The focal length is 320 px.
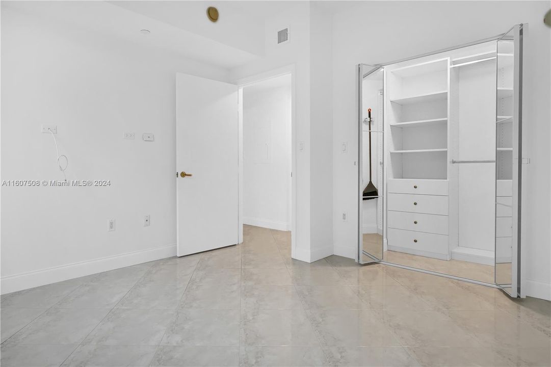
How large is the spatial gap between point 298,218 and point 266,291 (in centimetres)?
114

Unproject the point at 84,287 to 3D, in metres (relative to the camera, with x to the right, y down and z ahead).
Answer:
(-1.65, 0.90, 2.75)

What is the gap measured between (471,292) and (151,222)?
3191mm

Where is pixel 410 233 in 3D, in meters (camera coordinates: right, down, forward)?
(1.60, 0.59, 3.79)

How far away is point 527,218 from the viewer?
248 cm

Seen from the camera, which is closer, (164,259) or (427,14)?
(427,14)

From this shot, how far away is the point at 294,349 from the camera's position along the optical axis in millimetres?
1761

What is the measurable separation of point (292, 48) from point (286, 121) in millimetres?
1847

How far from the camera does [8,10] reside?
104 inches

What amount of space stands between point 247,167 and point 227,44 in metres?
2.83

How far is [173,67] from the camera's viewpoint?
12.3ft

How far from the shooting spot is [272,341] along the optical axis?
6.05 ft

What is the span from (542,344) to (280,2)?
141 inches

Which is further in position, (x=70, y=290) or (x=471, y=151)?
(x=471, y=151)

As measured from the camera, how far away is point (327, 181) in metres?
3.70

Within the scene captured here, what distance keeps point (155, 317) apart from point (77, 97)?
220 centimetres

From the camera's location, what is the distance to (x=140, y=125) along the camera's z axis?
3.48 metres

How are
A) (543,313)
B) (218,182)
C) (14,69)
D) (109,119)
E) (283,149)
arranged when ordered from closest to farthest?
(543,313), (14,69), (109,119), (218,182), (283,149)

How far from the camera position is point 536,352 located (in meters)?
1.71

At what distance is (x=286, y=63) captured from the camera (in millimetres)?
3662

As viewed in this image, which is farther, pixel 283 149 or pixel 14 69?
pixel 283 149

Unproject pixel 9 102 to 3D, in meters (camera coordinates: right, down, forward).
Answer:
(-2.20, -0.67, 2.64)

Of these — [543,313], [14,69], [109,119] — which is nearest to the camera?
[543,313]
